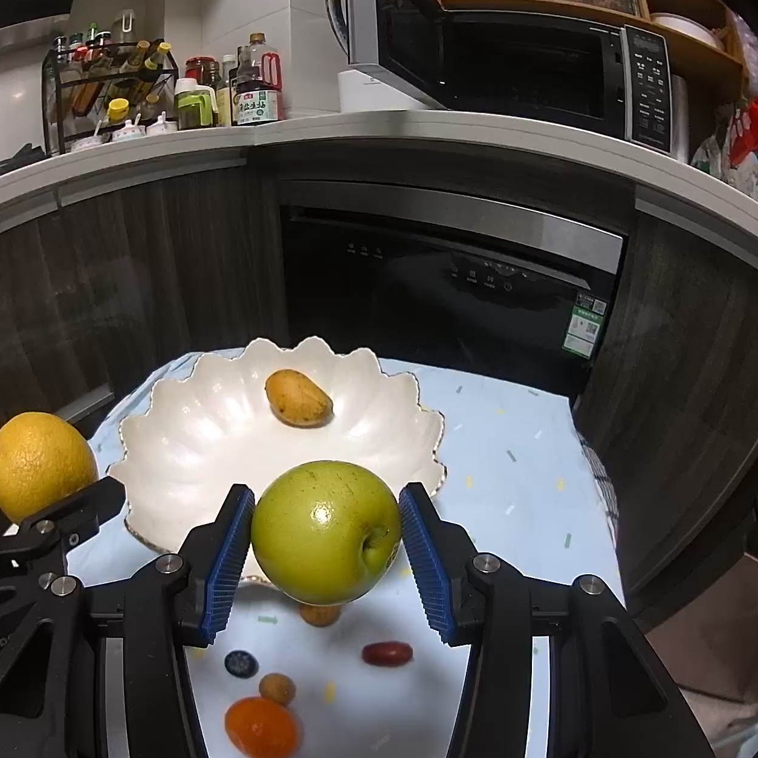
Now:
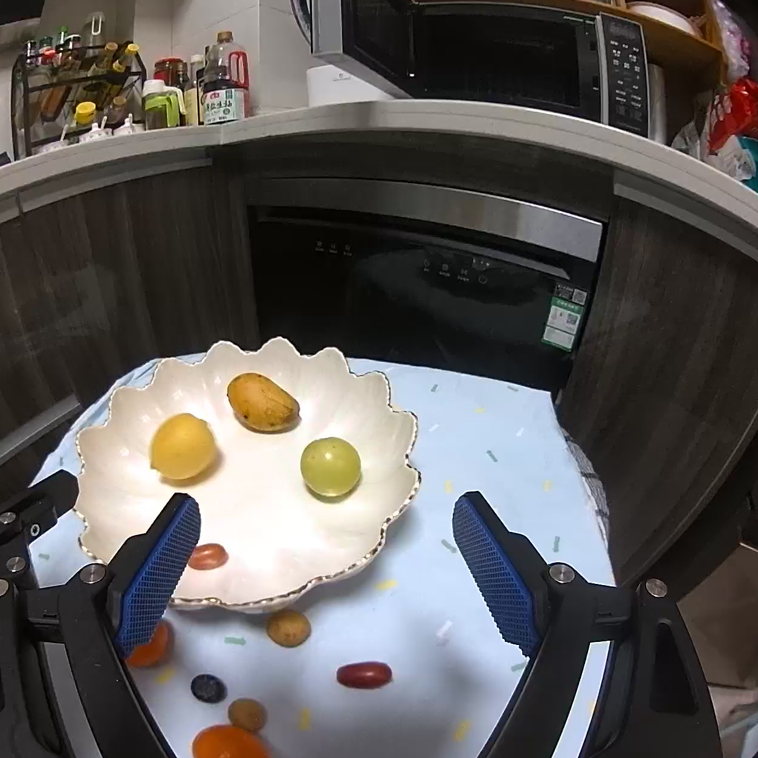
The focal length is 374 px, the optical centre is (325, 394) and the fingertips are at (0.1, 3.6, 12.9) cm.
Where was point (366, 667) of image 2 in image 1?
[389, 647]
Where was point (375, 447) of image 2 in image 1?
[404, 442]
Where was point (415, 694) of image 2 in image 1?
[433, 673]
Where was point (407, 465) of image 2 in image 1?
[433, 460]
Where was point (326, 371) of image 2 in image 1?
[359, 370]
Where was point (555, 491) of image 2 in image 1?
[568, 491]
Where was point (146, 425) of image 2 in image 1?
[186, 416]
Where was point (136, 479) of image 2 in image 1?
[177, 466]
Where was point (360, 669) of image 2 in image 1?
[383, 648]
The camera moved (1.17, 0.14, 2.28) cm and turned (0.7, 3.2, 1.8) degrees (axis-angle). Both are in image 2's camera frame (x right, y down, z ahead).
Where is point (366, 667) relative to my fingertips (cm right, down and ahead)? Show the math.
Match in image 1: (389, 647)
Lens distortion: too large to triangulate
Depth by eye ≈ 17.9 cm
Right of the camera ≈ 2.4 cm
Down from the camera ≈ 16.3 cm
Offset = (right, down, depth) − fingertips = (2.4, 16.3, 17.9) − (0.1, 3.6, 12.9) = (2.3, 12.7, 5.0) cm
Would the fingertips close on that exact spot? no
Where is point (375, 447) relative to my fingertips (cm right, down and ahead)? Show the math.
Match in image 1: (404, 442)
Lens distortion: small
With the camera's turn undone = (404, 442) rotated by (-0.7, -3.2, -1.8) degrees = (384, 444)
Parallax in x = 384 − 375 = 9 px, too small to triangulate
Depth by eye ≈ 31.1 cm
Right of the camera = (x − centre x) × depth ÷ focal length = (375 − 325) × 31.1 ÷ 374 = 4.2 cm
Down from the camera = (y − centre y) × depth ÷ focal length = (447 − 394) × 31.1 ÷ 374 = 4.4 cm
Offset = (right, down, depth) − fingertips = (4.2, 4.4, 31.1) − (0.1, 3.6, 12.9) = (4.1, 0.8, 18.2) cm
Would the fingertips close on that exact spot? no
